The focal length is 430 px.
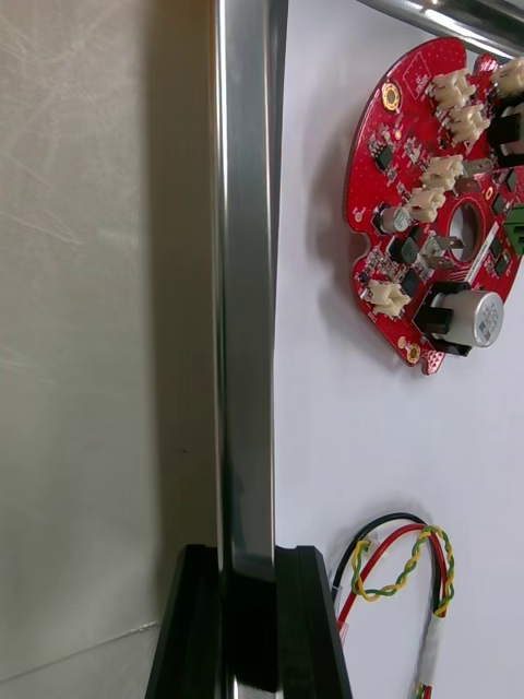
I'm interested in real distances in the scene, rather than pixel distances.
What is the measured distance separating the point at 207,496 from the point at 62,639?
45mm

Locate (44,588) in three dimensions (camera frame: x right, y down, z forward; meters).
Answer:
(-0.047, 0.054, 0.096)

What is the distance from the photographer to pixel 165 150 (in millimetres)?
101

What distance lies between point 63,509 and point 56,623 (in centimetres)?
2.7

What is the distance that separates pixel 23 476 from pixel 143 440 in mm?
26

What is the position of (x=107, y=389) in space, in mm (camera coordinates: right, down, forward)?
(-33, 9, 99)

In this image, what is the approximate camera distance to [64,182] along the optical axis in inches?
3.60

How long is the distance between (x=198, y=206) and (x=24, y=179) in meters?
0.038

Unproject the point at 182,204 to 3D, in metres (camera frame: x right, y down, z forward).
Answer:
(-0.017, -0.035, 0.104)

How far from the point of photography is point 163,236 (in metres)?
0.102

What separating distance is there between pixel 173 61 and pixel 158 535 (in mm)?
116

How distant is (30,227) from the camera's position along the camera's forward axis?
0.292 ft

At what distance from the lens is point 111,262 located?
97 mm

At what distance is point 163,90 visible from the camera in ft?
0.335

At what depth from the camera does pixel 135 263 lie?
0.327ft

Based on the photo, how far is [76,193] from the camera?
93 millimetres

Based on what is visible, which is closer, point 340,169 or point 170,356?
point 170,356

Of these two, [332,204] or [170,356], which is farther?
[332,204]

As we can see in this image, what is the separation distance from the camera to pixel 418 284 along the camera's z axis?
0.466ft

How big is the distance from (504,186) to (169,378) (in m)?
0.137

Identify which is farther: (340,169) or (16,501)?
(340,169)
